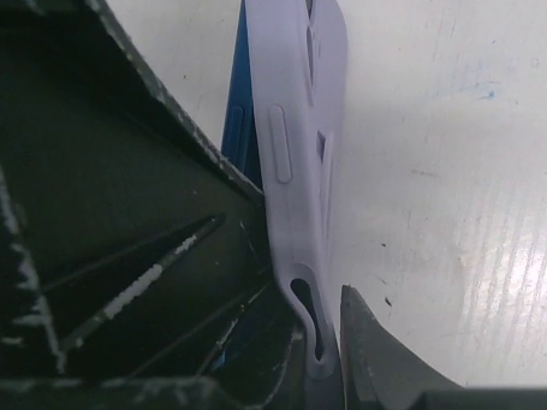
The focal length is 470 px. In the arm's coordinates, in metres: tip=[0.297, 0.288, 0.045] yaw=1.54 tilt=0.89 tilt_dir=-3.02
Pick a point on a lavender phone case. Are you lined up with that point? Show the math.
Lavender phone case: pixel (297, 31)
Spot straight below the gripper: (344, 287)
Gap right in the picture ≈ 0.001 m
Gap up in the picture ≈ 0.067 m
Picture right, in the arm's axes = (cos(yaw), sin(yaw)) = (cos(1.54), sin(1.54)) = (0.031, 1.000)
Picture up, in the arm's axes = (-sin(yaw), cos(yaw)) = (-1.000, 0.031)
Move = gap right × picture right + gap up × picture up = 0.001 × (0.031, 1.000) + 0.067 × (-1.000, 0.031) = (-0.067, 0.003) m
New position = tip + move = (0.297, 0.288) + (-0.067, 0.003) = (0.230, 0.291) m
Length of the move = √((-0.067)² + 0.003²) = 0.067 m
Lined up (within 0.02 m)? 0.067 ≥ 0.02, so no
